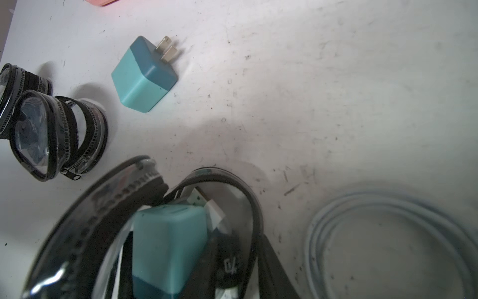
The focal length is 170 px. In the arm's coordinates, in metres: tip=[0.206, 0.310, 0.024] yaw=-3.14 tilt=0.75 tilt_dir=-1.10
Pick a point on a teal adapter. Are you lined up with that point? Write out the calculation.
Teal adapter: at (167, 246)
Where the gripper would land, going straight down: (247, 235)
Error right in the picture: about -0.024 m
Error up in the picture: about 0.003 m
Picture right, in the arm's axes = (cos(yaw), sin(yaw)) = (cos(-3.14), sin(-3.14)) = (-1.000, -0.002)
Picture up, in the arm's axes = (-sin(yaw), cos(yaw)) = (0.002, -1.000)
Move = error right * picture right + error up * picture up = -0.024 * (-1.000, -0.002) + 0.003 * (0.002, -1.000) = (0.024, -0.003) m
New position = tip + move = (0.206, 0.310) + (0.024, -0.003) = (0.230, 0.307) m
Length of the move = sqrt(0.024^2 + (-0.003)^2) = 0.024 m
Lined up (within 0.02 m)? 0.024 >= 0.02, so no
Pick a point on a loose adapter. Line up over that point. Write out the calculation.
Loose adapter: at (145, 75)
Where the gripper would land, going straight down: (247, 235)
Error right in the picture: about -0.074 m
Error up in the picture: about 0.107 m
Picture right, in the arm's axes = (cos(yaw), sin(yaw)) = (cos(-3.14), sin(-3.14)) = (-1.000, -0.002)
Picture up, in the arm's axes = (-sin(yaw), cos(yaw)) = (0.002, -1.000)
Move = error right * picture right + error up * picture up = -0.074 * (-1.000, -0.002) + 0.107 * (0.002, -1.000) = (0.074, -0.107) m
New position = tip + move = (0.206, 0.310) + (0.074, -0.107) = (0.280, 0.203) m
Length of the move = sqrt(0.074^2 + (-0.107)^2) = 0.130 m
Lined up before moving (within 0.02 m)? 0.130 >= 0.02, so no
